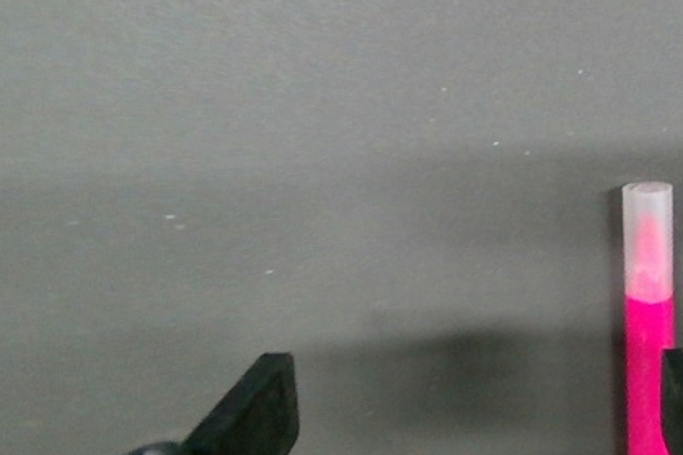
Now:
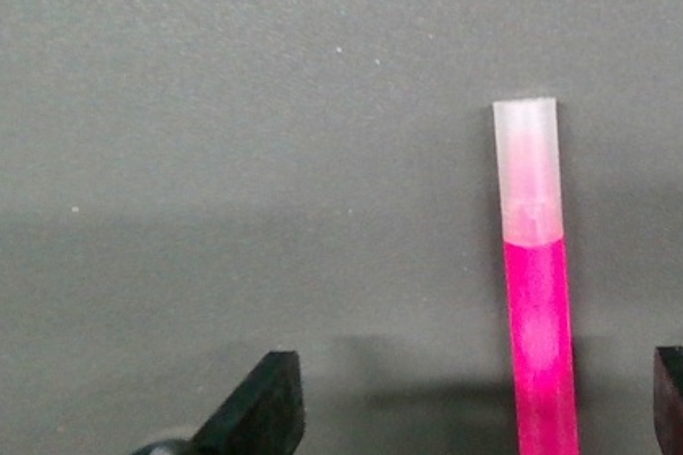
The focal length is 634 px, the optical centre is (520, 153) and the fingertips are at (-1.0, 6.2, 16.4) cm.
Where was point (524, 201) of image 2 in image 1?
[648, 267]
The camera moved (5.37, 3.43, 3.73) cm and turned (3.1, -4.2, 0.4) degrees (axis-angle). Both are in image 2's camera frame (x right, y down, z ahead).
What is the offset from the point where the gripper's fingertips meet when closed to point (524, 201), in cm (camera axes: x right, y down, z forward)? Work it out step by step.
Match in image 1: (648, 267)
Lens distortion: small
Corrected for the turn = (648, 267) rotated by (-3.1, 4.2, -0.4) degrees = (700, 304)
Disparity in x = 700 - 524 = 176 px
Pixels from centre = 700 - 520 = 180 px
Depth = (focal length · move right - pixels from centre · move ahead) / disparity = (634 · 5.37 - 180 · 3.73) / 176 = (3404.58 - 671.4) / 176 = 2733.18 / 176 = 15.5 cm
Right of the camera = (x - centre x) · depth / focal length = (524 - 520) · 15.5 / 634 = 0.1 cm
Down from the camera = (y - centre y) · depth / focal length = (201 - 153) · 15.5 / 634 = 1.2 cm
Offset = (right, down, depth) - fingertips = (0.1, 1.2, 15.5) - (-1.0, 6.2, 16.4) = (1.1, -5.0, -0.9) cm
Would the fingertips close on that exact spot? no
